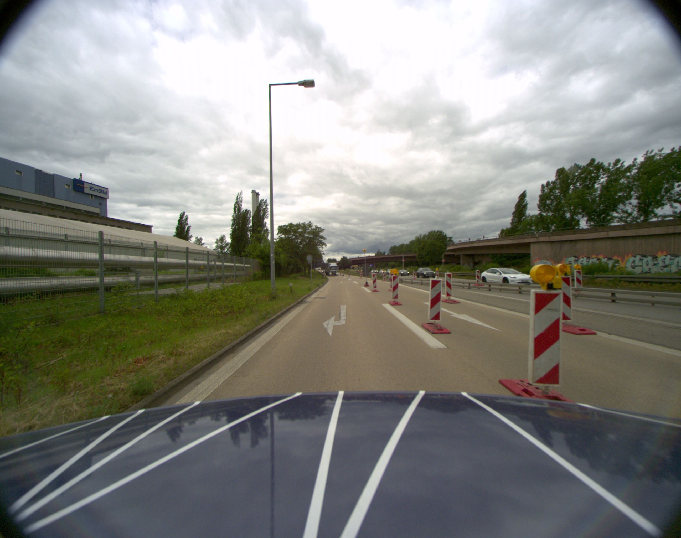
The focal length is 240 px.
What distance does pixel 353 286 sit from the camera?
2319 cm

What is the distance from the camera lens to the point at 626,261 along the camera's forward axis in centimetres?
2412

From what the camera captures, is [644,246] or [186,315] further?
[644,246]

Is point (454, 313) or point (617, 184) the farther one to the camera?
point (617, 184)

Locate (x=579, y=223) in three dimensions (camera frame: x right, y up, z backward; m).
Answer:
(53.50, 10.91, -53.82)

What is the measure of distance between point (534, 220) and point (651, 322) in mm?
65044

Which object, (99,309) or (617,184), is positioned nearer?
(99,309)

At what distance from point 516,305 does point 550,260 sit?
31.5 metres

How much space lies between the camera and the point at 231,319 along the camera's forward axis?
813 cm

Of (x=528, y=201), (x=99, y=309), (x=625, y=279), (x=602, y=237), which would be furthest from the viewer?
(x=528, y=201)

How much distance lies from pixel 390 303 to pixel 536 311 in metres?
8.41

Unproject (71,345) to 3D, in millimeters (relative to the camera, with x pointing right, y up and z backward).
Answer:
(-5017, -1365, -4445)

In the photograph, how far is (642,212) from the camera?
122 ft

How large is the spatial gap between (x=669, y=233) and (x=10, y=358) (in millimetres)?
37751

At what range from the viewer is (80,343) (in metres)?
4.94

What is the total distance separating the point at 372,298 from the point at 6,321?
1263cm

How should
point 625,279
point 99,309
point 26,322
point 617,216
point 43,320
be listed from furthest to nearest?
point 617,216
point 625,279
point 99,309
point 43,320
point 26,322

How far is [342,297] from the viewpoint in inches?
578

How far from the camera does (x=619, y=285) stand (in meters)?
13.8

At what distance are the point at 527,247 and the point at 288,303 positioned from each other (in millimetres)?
44391

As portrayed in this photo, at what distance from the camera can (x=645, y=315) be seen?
7.60m

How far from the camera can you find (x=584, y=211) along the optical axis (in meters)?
43.7

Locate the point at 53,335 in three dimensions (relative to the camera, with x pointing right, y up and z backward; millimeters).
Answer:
(-6783, -1508, -5617)
